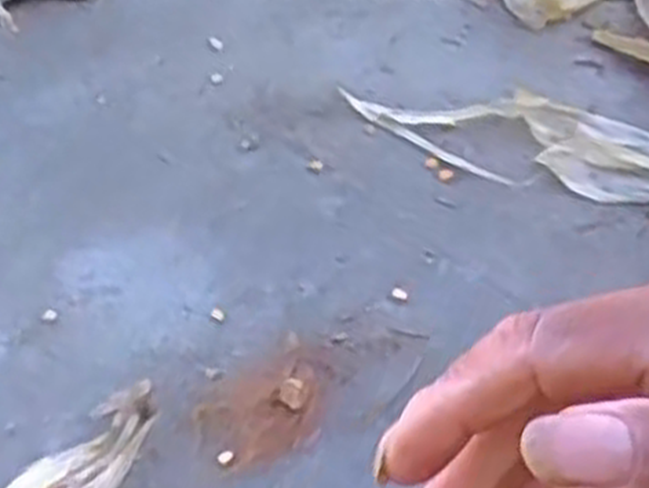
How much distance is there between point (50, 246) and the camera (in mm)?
921

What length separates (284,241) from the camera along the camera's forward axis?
3.013ft

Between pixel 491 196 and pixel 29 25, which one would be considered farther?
pixel 29 25

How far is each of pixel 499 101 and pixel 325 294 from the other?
25.7 centimetres

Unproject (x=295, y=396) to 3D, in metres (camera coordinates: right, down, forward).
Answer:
(-0.022, 0.114, 0.802)

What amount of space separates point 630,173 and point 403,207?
0.200 m

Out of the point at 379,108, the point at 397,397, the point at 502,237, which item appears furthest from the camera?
the point at 379,108

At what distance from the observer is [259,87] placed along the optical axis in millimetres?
1020

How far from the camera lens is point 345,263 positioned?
89.6 cm

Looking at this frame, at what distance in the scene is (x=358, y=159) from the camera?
37.97 inches

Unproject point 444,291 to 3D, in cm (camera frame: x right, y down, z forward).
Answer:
(9.8, 3.9, 86.8)

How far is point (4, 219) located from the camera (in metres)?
0.941

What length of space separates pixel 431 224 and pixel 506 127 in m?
0.124

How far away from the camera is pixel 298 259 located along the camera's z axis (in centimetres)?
90.6

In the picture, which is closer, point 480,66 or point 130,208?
point 130,208

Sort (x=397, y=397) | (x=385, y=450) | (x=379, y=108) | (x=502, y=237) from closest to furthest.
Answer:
(x=385, y=450) < (x=397, y=397) < (x=502, y=237) < (x=379, y=108)

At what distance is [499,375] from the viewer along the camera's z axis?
0.226 meters

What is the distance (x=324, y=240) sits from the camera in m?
0.916

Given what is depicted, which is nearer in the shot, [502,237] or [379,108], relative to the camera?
[502,237]

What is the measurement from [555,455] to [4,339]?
0.726 metres

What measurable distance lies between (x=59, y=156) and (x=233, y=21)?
22.6cm

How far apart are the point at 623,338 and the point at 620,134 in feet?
2.500

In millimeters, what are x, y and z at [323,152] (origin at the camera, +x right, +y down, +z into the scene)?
(0, -82, 972)
